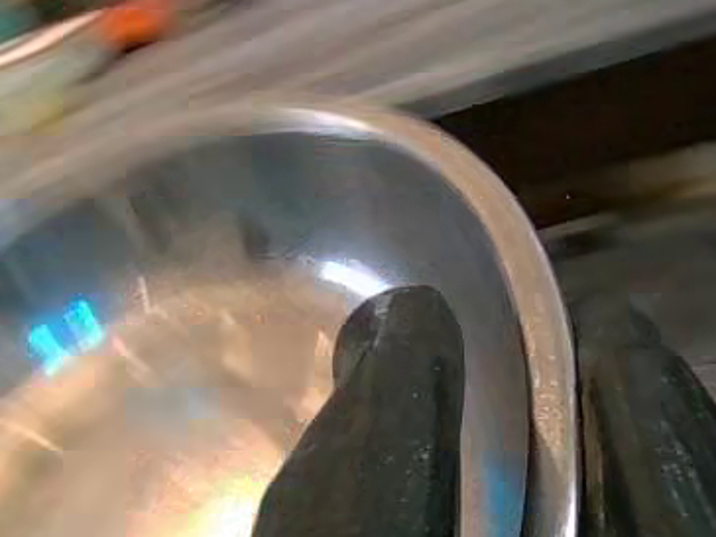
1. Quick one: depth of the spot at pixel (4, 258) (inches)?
7.3 in
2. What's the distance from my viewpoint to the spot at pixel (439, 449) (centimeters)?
6.9 cm
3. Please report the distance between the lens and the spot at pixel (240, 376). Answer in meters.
0.165 m
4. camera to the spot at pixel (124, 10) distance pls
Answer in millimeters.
928 mm
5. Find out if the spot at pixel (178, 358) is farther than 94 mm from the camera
yep
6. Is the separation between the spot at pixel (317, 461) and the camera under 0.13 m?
yep
